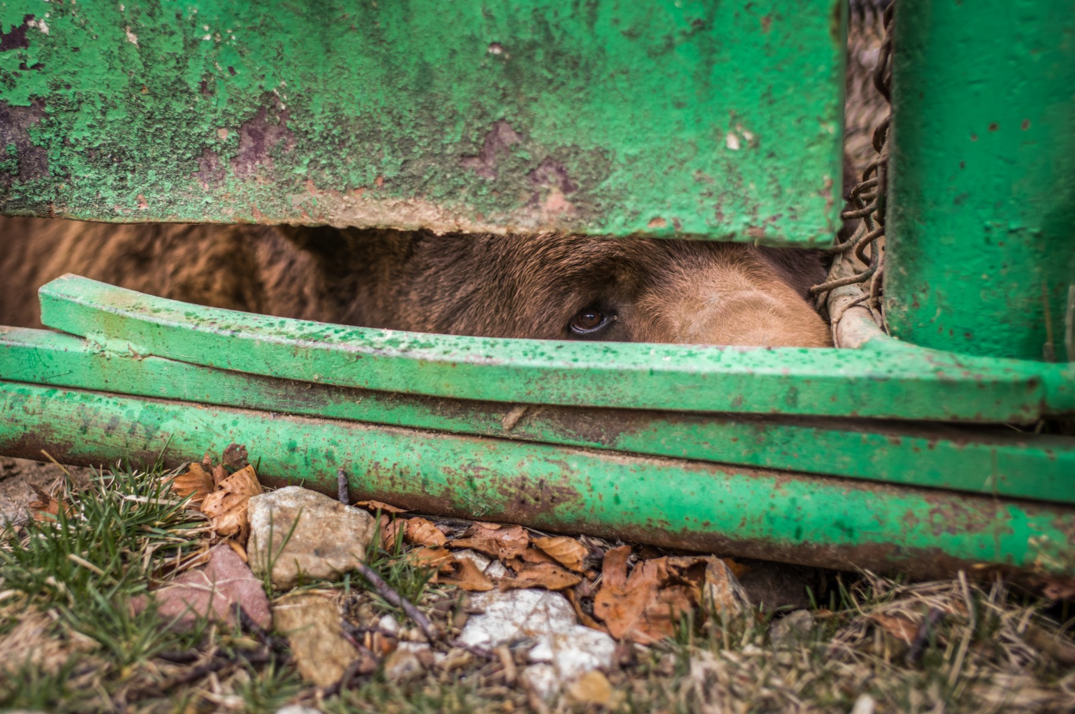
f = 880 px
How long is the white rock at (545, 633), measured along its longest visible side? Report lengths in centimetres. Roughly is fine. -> 10
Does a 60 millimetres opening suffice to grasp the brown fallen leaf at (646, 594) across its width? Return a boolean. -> False
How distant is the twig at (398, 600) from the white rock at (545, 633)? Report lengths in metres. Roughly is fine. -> 0.10
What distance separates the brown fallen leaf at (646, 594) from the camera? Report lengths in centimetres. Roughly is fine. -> 64
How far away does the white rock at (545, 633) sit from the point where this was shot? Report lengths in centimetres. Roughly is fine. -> 60
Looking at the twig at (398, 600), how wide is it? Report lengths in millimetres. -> 8
